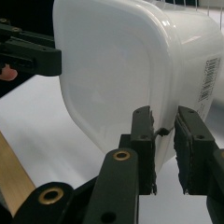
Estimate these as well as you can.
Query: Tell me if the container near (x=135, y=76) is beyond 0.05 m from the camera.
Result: yes
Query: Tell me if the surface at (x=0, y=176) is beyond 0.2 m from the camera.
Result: yes
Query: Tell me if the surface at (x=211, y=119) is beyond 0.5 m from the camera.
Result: no
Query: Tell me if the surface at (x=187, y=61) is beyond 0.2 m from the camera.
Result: no
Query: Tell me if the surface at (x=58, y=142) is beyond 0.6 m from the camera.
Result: no
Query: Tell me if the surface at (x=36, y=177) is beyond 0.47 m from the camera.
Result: no
